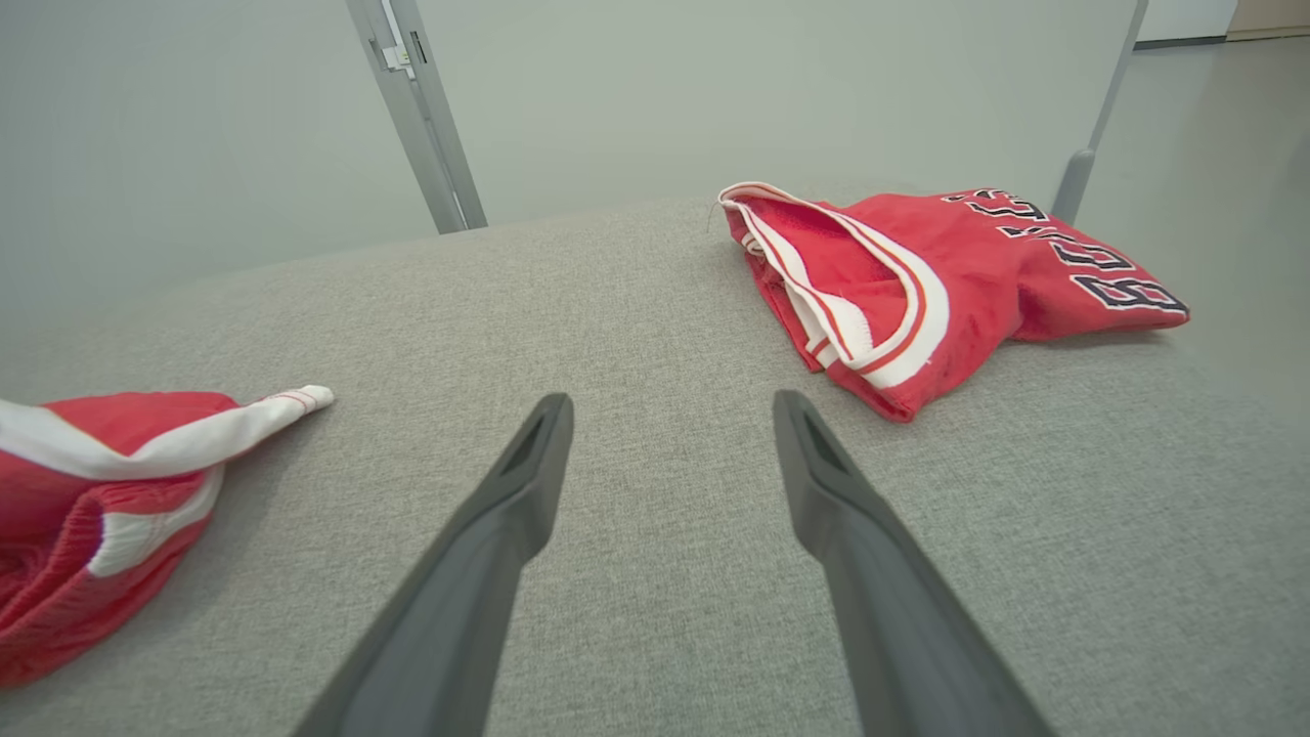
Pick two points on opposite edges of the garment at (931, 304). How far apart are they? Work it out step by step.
True size ~ 21.1 cm
Edges: (766, 300), (1188, 312)
Apparent size = sqrt((1188 - 766)**2 + (312 - 300)**2) = 422 px
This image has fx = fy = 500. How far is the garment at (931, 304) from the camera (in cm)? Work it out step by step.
Distance = focal length * true size / apparent size = 500 * 21.1 / 422 = 25.0 cm
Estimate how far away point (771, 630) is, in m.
0.162
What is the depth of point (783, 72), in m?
0.661
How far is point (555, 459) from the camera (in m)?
0.096
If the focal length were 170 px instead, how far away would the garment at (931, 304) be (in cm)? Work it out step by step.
Distance = focal length * true size / apparent size = 170 * 21.1 / 422 = 8.5 cm
